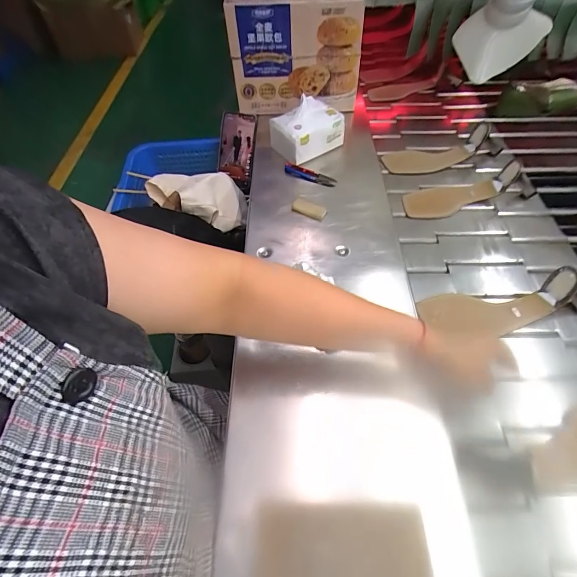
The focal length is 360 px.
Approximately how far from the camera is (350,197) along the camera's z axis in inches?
25.05

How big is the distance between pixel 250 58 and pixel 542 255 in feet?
2.225

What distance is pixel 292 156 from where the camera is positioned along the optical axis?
67.2cm

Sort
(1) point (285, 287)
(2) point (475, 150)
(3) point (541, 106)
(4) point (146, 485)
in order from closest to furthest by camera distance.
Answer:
(4) point (146, 485)
(1) point (285, 287)
(2) point (475, 150)
(3) point (541, 106)

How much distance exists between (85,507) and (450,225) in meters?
0.654

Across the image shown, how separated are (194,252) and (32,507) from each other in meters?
0.206

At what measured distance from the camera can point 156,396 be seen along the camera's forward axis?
10.10 inches

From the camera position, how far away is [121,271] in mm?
278

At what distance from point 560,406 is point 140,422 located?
50.1 centimetres

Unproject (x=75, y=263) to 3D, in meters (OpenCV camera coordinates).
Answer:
(-0.130, -0.016, 0.222)

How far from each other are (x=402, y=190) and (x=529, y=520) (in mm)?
557

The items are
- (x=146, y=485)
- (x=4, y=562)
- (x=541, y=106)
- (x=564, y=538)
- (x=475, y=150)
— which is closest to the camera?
(x=4, y=562)

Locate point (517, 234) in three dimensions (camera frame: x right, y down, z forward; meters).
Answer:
(0.415, -0.100, 0.632)

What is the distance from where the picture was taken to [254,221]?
0.652 metres

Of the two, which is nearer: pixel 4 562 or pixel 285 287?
pixel 4 562

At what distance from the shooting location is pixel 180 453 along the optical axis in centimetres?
26.4

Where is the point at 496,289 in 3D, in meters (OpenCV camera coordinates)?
(0.332, -0.001, 0.565)

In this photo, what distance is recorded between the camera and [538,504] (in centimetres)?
41.2

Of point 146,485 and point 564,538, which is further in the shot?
point 564,538

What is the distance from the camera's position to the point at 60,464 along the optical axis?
0.624ft

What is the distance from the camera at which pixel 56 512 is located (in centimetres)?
18.5

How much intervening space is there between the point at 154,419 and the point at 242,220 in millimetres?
527
